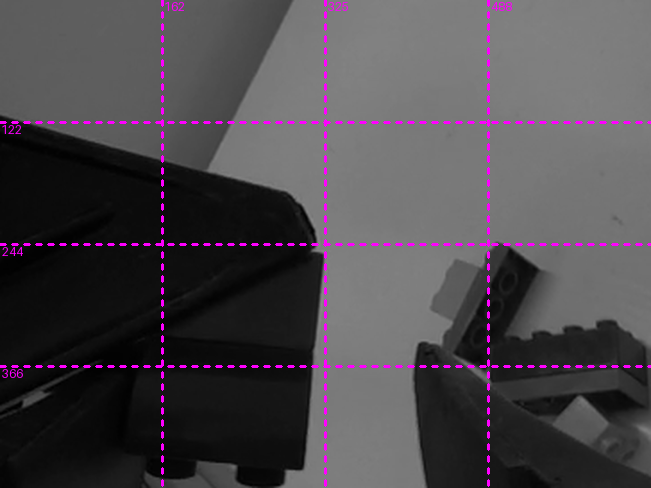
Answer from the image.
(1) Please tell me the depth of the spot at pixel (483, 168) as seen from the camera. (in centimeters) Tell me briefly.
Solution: I'd estimate 43.9 cm.
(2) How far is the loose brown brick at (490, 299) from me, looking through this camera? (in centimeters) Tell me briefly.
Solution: Looks like 36.7 cm.
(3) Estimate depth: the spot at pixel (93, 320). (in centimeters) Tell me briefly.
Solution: Its depth is about 12.3 cm.
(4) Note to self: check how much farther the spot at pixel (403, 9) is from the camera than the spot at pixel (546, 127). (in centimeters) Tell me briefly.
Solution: Depth difference is 15.4 cm.
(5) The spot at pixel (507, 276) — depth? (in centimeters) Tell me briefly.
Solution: About 37.3 cm from the camera.
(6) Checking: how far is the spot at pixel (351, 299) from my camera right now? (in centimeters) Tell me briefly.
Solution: I'd say 47.4 cm.
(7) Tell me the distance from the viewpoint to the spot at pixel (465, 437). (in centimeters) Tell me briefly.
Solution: About 10.9 cm.
